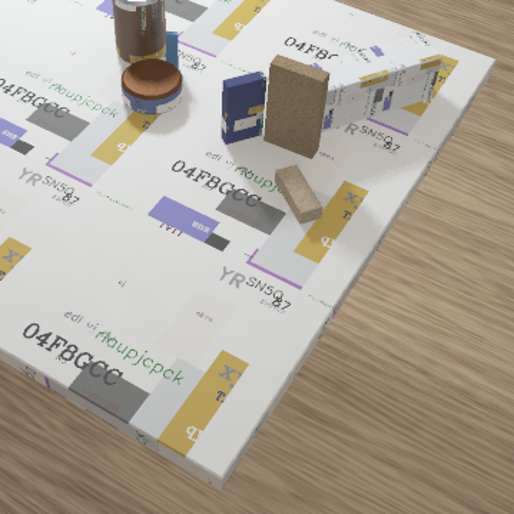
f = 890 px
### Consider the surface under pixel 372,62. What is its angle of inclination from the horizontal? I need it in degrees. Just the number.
0

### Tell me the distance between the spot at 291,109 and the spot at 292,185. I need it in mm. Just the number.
98

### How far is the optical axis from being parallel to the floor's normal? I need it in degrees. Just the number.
38

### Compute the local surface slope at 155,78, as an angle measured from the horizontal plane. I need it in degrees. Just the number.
0

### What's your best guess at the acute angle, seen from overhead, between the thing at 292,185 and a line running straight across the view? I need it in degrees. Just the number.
67

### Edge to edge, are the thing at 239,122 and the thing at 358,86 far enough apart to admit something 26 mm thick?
yes

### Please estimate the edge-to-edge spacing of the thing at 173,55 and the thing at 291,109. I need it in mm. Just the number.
177

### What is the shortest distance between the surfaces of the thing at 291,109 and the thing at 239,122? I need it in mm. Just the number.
6

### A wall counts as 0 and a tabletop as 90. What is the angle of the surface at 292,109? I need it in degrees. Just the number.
0

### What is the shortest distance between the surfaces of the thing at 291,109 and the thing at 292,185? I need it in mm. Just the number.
37

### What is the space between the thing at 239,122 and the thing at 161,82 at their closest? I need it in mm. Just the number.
83

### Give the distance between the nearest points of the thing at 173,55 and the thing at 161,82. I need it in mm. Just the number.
14

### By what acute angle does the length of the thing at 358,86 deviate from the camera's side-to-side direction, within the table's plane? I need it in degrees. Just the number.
26

